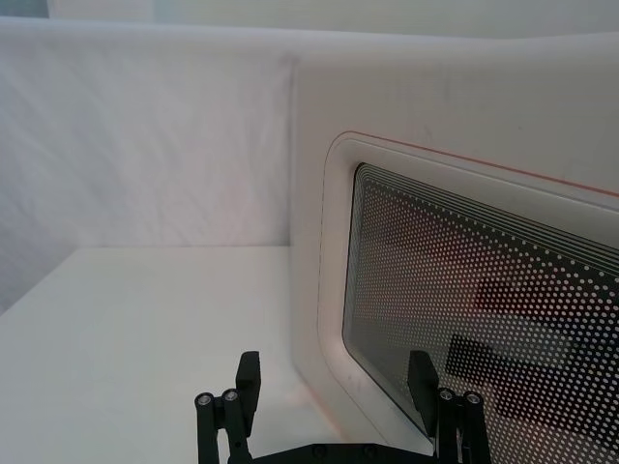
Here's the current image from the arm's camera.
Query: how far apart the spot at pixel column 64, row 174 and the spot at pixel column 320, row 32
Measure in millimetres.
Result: Approximately 383 millimetres
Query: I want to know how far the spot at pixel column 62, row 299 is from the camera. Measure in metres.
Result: Approximately 0.421 metres
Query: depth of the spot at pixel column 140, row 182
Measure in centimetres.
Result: Approximately 52.1 centimetres
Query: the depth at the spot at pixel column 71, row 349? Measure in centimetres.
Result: Approximately 35.1 centimetres
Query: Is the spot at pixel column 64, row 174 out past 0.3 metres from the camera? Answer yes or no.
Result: Yes
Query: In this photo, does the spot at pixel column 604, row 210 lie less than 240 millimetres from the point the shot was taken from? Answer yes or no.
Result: Yes
